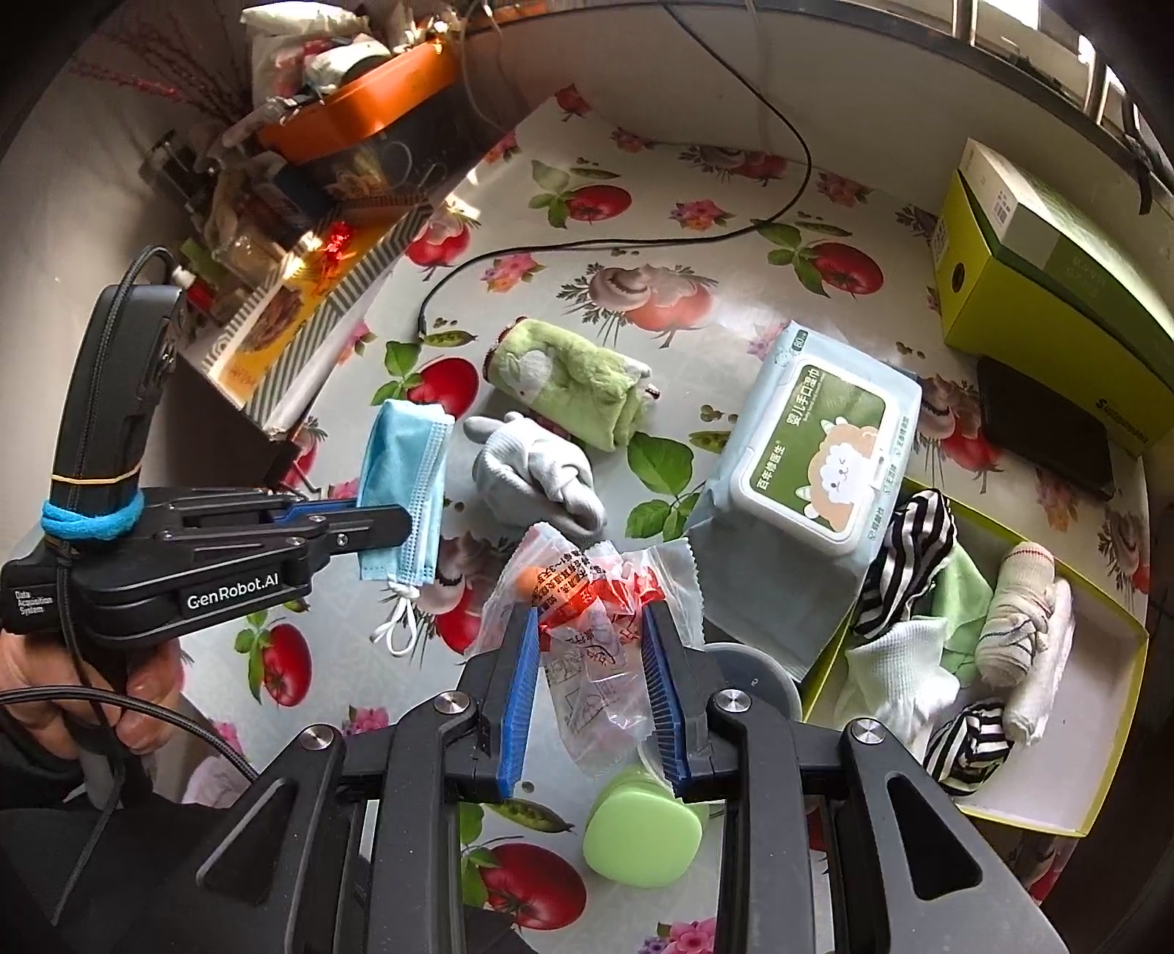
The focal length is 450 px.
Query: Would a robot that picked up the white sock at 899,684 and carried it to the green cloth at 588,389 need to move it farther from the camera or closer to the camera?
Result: farther
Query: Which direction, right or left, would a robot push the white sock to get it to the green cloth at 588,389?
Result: left
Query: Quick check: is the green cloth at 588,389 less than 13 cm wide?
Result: yes
